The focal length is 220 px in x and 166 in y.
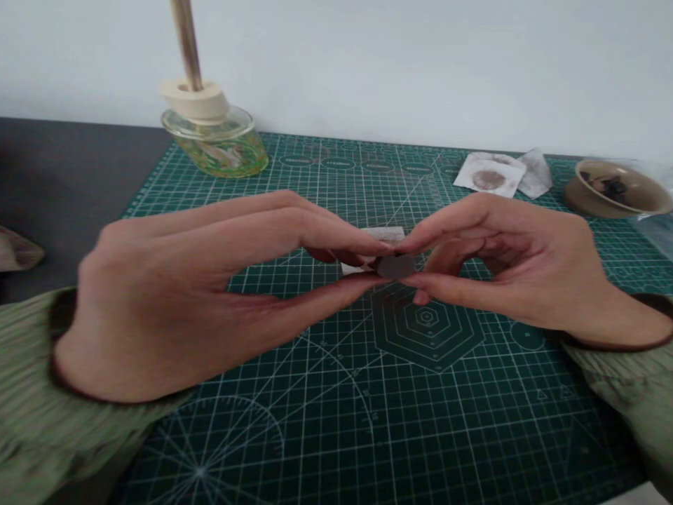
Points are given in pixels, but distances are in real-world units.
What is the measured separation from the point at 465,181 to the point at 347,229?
241 mm

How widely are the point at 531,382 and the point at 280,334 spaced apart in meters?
0.183

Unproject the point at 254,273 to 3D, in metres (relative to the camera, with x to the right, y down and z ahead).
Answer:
(-0.040, 0.015, 0.120)

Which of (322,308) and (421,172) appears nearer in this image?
(322,308)

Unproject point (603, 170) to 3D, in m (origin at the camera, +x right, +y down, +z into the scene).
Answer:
(0.319, -0.131, 0.210)

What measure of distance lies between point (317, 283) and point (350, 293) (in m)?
0.020

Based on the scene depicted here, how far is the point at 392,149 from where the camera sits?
0.286m

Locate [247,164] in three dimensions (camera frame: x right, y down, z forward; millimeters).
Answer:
(-85, -115, 235)

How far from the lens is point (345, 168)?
26.1cm

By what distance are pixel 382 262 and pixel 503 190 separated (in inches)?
9.46

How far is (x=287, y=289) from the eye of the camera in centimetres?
11.6

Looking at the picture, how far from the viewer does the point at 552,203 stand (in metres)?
0.233

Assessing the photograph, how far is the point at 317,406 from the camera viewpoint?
0.137 meters

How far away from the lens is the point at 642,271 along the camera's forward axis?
0.580ft

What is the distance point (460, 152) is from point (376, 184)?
0.161m

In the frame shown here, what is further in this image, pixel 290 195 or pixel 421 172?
pixel 421 172

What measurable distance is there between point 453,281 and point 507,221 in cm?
4.7

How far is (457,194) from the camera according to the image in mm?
241

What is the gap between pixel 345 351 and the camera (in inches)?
6.02

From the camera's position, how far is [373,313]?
6.56 inches
